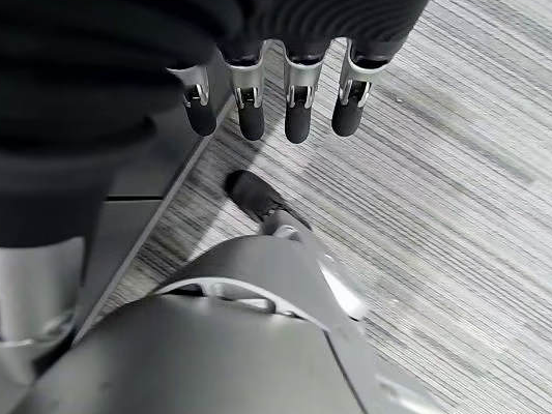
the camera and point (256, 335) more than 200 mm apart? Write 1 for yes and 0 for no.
0

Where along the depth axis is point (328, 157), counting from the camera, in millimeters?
574 mm

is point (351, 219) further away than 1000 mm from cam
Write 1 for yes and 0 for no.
0

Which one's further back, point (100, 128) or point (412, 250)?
Point (412, 250)

